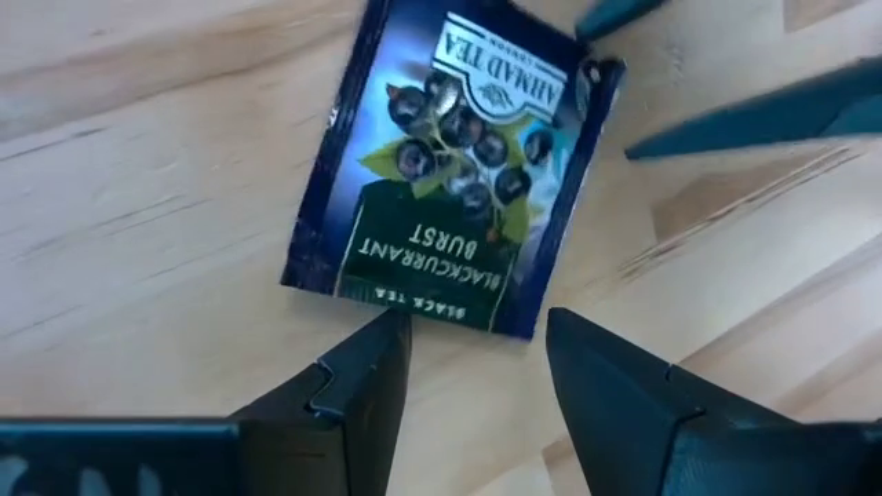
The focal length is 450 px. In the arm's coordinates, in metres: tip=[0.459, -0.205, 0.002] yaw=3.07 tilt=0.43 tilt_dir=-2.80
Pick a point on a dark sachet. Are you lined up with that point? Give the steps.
Dark sachet: at (372, 252)
Where the gripper would land: (485, 329)
Offset right in the picture ≈ -0.028 m
Offset up in the picture ≈ 0.021 m
Picture right, in the arm's axes = (cos(yaw), sin(yaw)) = (cos(3.07), sin(3.07)) = (-0.997, 0.072)
Picture up, in the arm's axes = (-sin(yaw), cos(yaw)) = (-0.072, -0.997)
Move = offset right × picture right + offset up × picture up = -0.028 × (-0.997, 0.072) + 0.021 × (-0.072, -0.997) = (0.026, -0.023) m
Goal = tip + move = (0.459, -0.205) + (0.026, -0.023) = (0.485, -0.228) m
Distance to move = √(0.026² + (-0.023)²) = 0.035 m
Lined up (within 0.02 m)? 0.035 ≥ 0.02, so no
